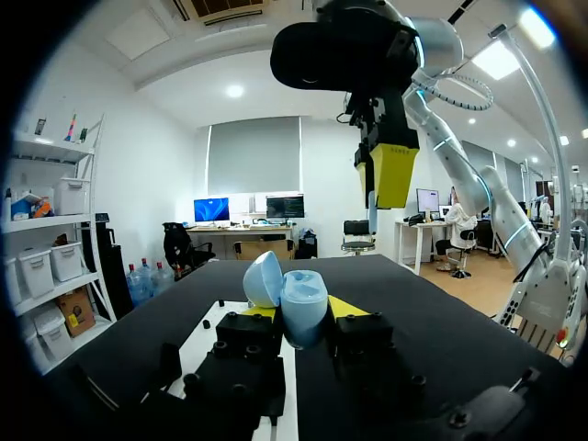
the surface at 326,164 observed depth: 9ft
depth of the surface at 288,163: 9ft
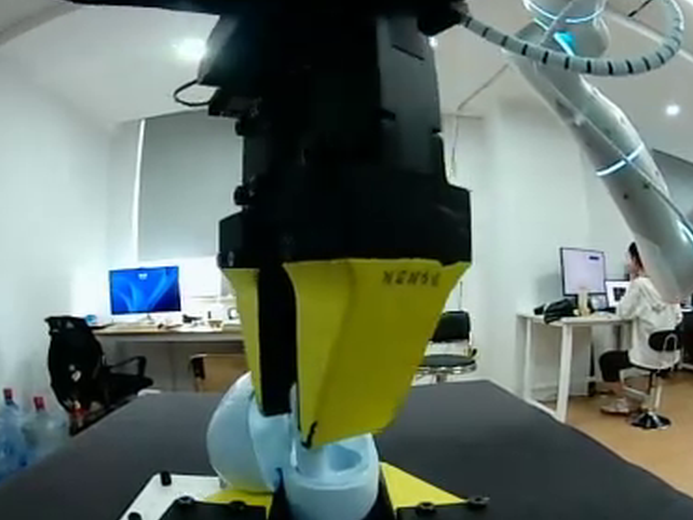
the surface at 112,125 observed depth: 9ft
depth of the surface at 136,274: 8ft
